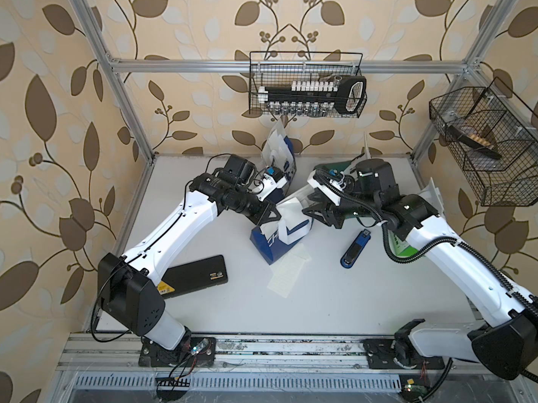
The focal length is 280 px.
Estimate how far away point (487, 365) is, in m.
0.451
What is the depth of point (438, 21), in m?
0.837
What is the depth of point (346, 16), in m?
0.836
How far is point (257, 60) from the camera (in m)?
0.936
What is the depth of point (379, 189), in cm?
56.1
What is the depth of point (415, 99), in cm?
104.5
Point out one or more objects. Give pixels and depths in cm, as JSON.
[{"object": "large blue white tote bag", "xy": [278, 145], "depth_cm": 100.8}, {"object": "blue stapler", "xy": [352, 254], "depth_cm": 93.9}, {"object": "black socket tool set", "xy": [343, 94], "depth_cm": 85.3}, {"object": "dark brush in basket", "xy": [475, 142], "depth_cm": 75.7}]
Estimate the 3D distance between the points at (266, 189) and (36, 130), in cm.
56.7
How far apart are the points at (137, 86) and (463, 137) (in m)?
1.050
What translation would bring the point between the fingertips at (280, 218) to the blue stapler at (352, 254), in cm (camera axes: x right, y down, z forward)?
25.2, 14.2, 17.5
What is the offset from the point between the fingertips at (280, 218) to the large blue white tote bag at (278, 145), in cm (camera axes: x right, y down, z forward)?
0.5, -23.2, 24.3
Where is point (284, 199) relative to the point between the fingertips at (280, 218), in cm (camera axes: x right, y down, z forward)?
1.1, -5.2, -1.6
